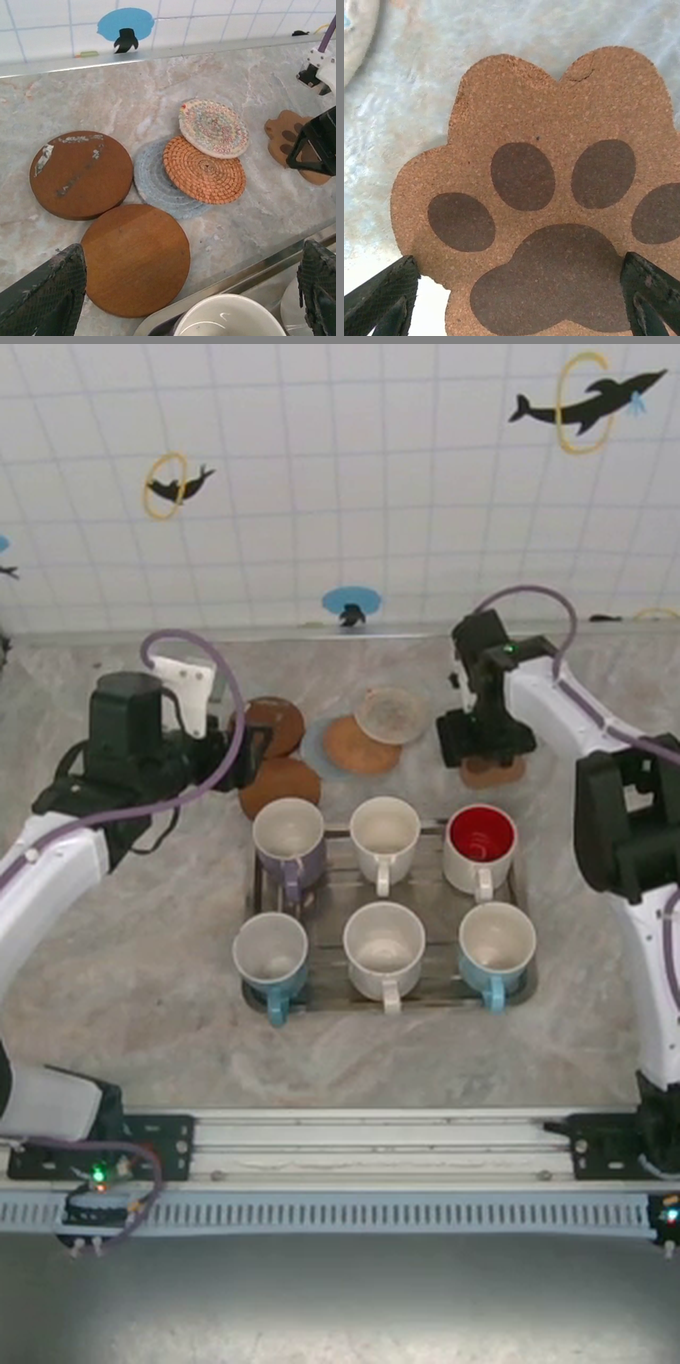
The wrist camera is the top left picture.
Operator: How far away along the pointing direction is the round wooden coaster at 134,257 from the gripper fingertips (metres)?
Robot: 0.141 m.
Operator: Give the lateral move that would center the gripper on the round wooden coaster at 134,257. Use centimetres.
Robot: Left 5.5 cm.
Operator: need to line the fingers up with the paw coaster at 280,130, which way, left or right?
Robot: Right.
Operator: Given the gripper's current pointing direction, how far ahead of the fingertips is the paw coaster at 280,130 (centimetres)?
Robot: 33.3 cm.
